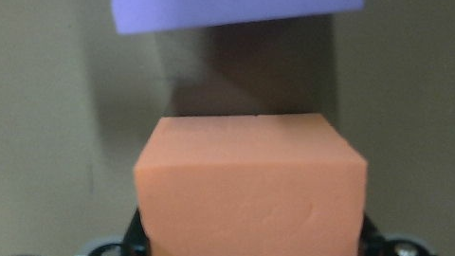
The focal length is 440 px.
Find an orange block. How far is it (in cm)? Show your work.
Pixel: (251, 200)
Edges: (143, 222), (360, 222)
Apparent span = 360 - 143 = 217 px
Actual span ~ 5.8 cm
Distance = focal length * actual span / apparent span = 440 * 5.8 / 217 = 11.8 cm
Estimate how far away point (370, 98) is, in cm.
16.3
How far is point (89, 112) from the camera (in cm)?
17.1
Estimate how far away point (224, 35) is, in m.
0.164
